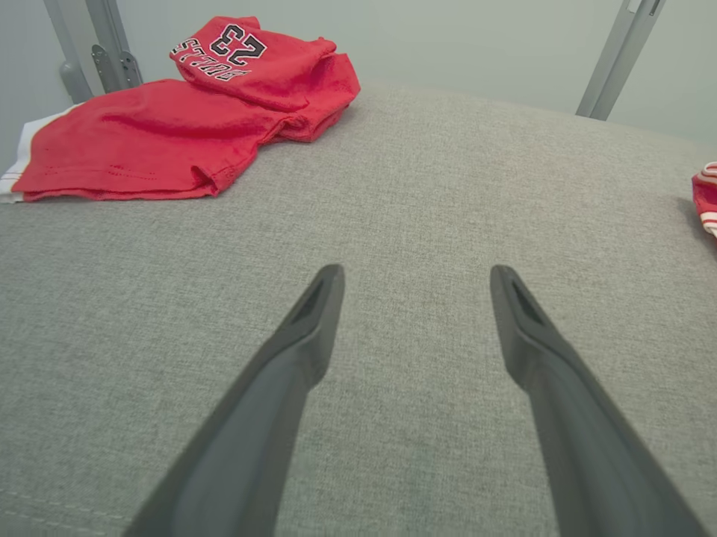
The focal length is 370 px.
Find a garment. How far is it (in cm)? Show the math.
Position in the image: (158, 140)
Opposite edges: (59, 195), (330, 41)
Size in the image = √((330 - 59)² + (195 - 41)²) = 312 px
True size ≈ 22.4 cm
Depth = focal length · true size / size in the image = 370 · 22.4 / 312 = 26.6 cm
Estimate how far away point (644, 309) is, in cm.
20.9
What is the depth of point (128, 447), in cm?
14.0
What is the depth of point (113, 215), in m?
0.212
